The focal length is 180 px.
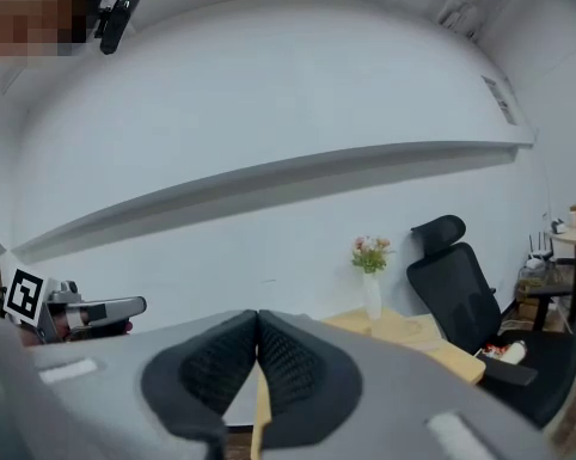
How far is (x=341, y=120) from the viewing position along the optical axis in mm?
766

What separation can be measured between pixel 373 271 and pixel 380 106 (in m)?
0.817

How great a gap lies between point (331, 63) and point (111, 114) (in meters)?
1.317

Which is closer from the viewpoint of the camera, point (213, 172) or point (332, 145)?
point (213, 172)

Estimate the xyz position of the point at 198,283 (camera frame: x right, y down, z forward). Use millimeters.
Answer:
(-435, 275, 813)

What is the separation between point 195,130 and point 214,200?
0.348 metres

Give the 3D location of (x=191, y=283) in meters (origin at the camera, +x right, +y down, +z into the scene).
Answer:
(-0.474, 0.278, 0.809)

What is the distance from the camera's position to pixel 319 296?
2.885 feet

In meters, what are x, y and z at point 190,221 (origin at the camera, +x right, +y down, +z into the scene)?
(-0.486, -0.039, 0.821)

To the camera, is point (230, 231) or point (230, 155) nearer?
point (230, 155)

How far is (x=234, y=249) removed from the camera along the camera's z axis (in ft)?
2.762

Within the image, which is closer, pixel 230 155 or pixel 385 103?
pixel 230 155

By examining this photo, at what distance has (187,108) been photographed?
26.96 inches

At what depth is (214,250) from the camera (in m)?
0.830

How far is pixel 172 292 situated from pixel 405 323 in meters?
1.044

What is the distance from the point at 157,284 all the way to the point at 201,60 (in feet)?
4.266

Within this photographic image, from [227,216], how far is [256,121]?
471 millimetres

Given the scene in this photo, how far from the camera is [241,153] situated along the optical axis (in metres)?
0.704

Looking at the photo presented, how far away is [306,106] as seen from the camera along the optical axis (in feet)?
2.463

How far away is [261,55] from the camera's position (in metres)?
0.746

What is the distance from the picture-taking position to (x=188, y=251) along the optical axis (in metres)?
0.813
